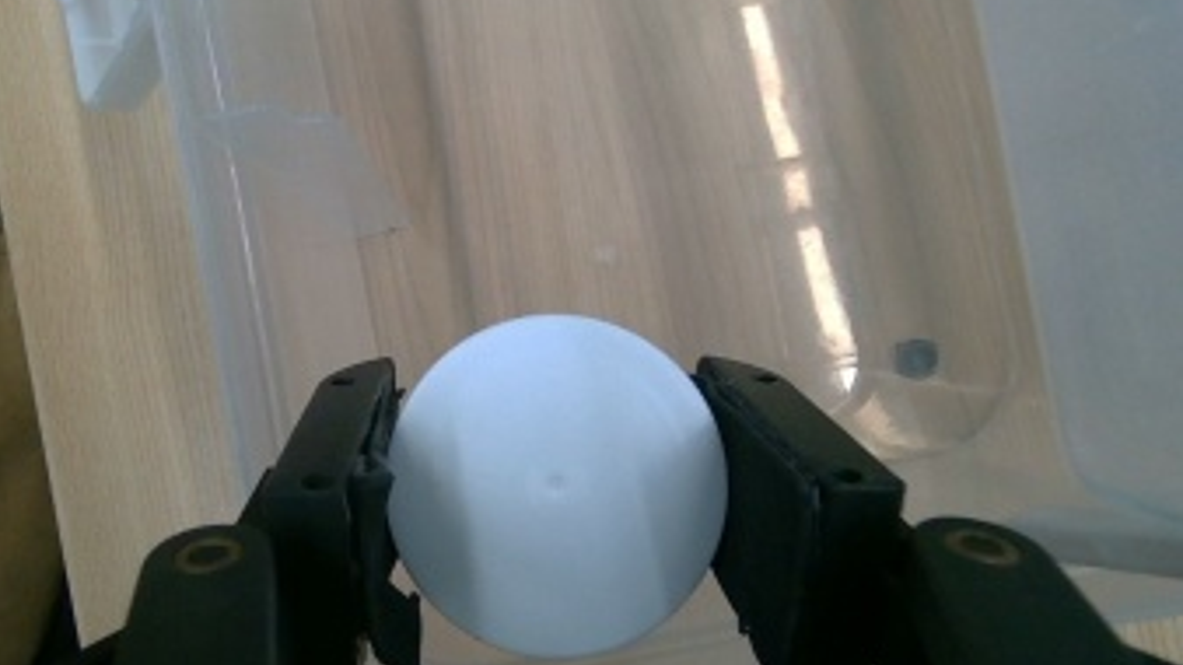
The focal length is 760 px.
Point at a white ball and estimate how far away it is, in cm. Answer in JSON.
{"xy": [558, 460], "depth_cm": 8.8}
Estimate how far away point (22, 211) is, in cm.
22.0
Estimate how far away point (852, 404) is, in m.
0.211
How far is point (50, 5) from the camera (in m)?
0.220
